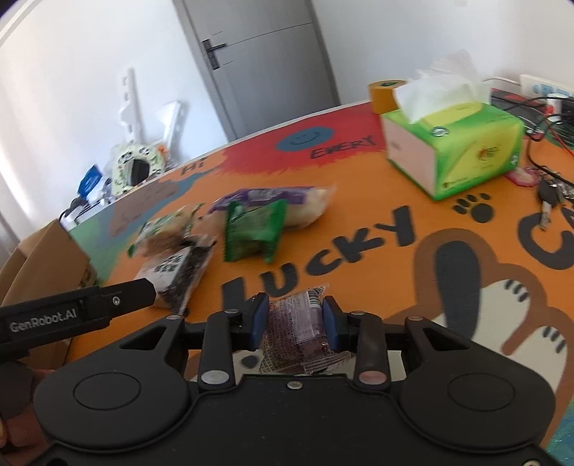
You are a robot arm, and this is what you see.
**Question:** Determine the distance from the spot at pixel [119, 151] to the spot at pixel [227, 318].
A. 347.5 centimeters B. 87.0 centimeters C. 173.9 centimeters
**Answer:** C

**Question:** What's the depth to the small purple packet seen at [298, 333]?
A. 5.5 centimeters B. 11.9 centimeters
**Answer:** B

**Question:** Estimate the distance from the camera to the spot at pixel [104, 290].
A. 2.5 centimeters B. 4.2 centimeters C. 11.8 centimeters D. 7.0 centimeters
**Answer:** C

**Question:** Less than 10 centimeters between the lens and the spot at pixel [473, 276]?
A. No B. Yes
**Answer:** A

